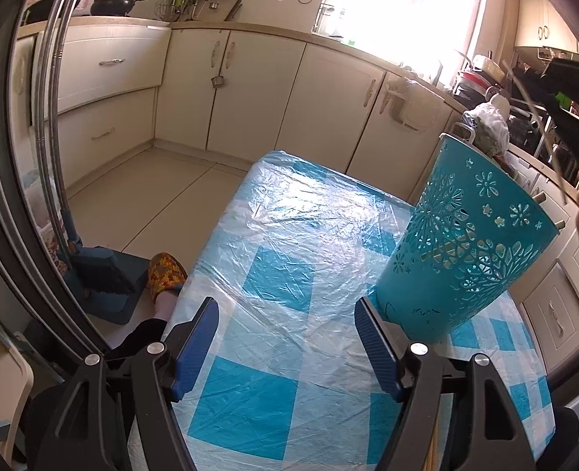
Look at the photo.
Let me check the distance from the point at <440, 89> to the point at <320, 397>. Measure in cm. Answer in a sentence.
In the real scene, the point at <440, 89> and the point at <320, 397> are separated by 183 centimeters, point to point.
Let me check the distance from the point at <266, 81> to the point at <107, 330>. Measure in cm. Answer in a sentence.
In the real scene, the point at <266, 81> and the point at <107, 330> are separated by 111 centimeters, point to point.
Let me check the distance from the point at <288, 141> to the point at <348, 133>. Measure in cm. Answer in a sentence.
In the real scene, the point at <288, 141> and the point at <348, 133> are separated by 29 centimeters, point to point.
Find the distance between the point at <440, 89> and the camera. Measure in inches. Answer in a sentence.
The range from the camera to the point at <440, 89> is 45 inches.
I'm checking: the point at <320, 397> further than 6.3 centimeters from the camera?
Yes.
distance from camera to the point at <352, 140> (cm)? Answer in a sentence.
Relative to the camera, the point at <352, 140> sits at a depth of 102 centimeters.
